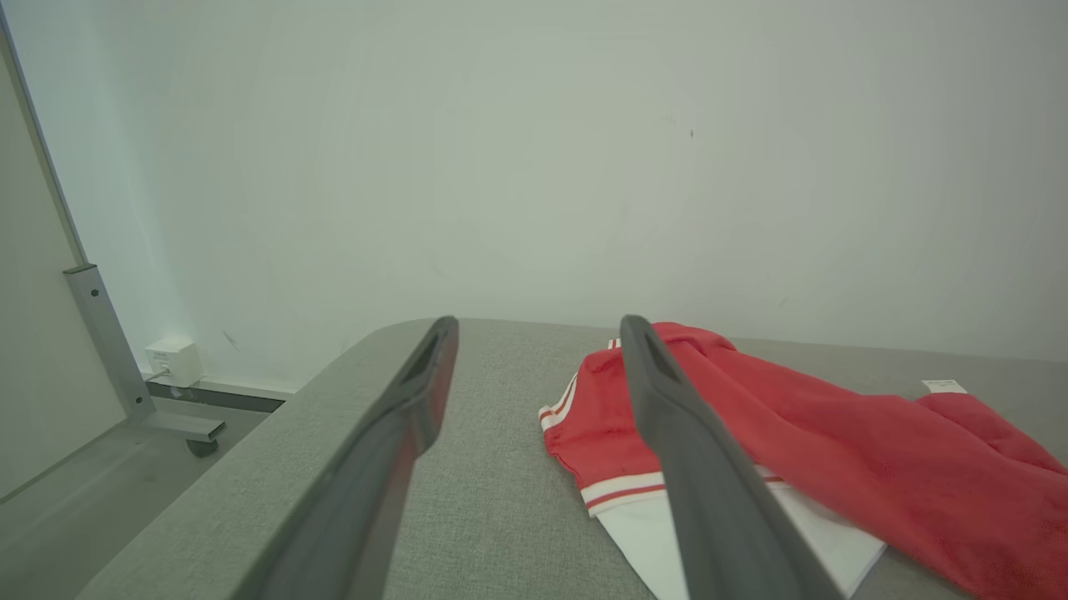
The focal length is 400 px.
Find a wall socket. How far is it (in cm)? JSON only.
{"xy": [173, 360], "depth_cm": 80.2}
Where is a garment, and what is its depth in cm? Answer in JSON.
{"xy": [834, 451], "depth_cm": 25.7}
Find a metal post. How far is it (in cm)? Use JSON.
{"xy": [109, 350], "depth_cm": 66.7}
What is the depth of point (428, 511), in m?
0.26
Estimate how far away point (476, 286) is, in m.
0.70
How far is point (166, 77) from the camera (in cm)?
64.5
